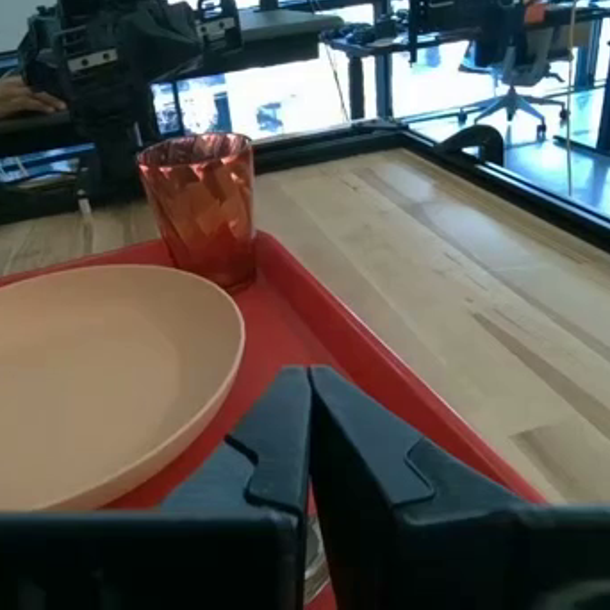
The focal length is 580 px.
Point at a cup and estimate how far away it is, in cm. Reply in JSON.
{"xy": [197, 170], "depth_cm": 41.2}
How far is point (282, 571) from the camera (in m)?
0.035
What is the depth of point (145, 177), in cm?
43.2
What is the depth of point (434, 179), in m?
0.654
